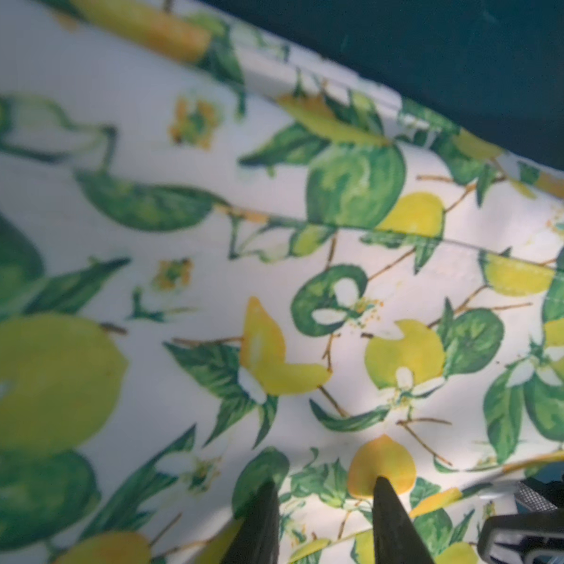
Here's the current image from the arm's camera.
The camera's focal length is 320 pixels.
> Is the lemon cloth at pixel (223, 278) right of the gripper or left of it?
Left.
> Up or down in my own frame, to aim at the lemon cloth at pixel (223, 278)?
Up.
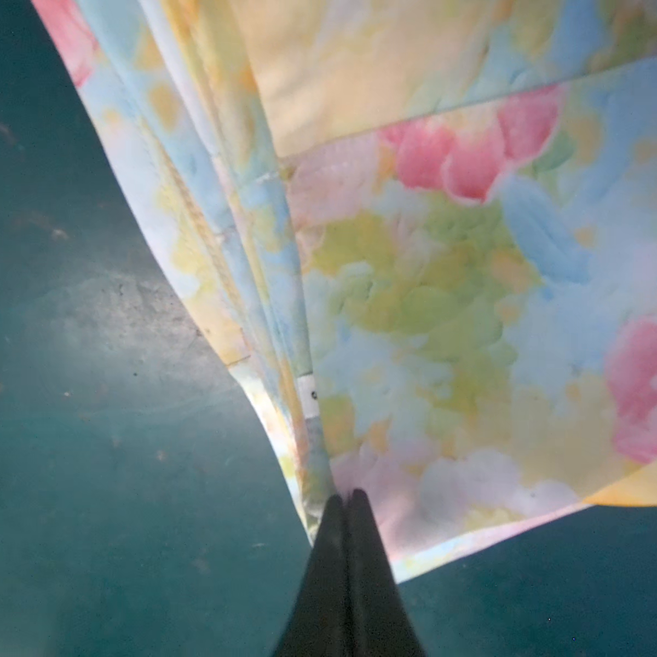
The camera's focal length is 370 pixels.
> Is the cloth at pixel (524, 293) right of the gripper or left of it?
Right.
> Up or down in my own frame, to aim at the cloth at pixel (524, 293)?
Up.
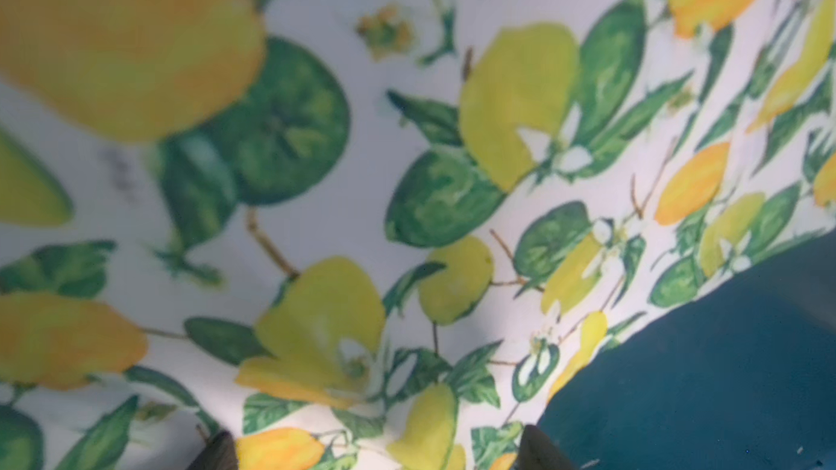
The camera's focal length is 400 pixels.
> Is the lemon cloth at pixel (299, 118) right of the gripper or left of it?
Left.
> Up or down in my own frame, to aim at the lemon cloth at pixel (299, 118)?
Up.
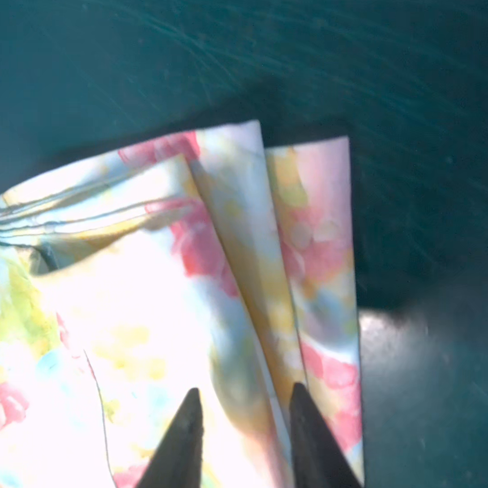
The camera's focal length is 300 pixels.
> Is the cloth at pixel (120, 282) right of the gripper or left of it?
Left.
> Up or down in my own frame, to aim at the cloth at pixel (120, 282)?
Up.
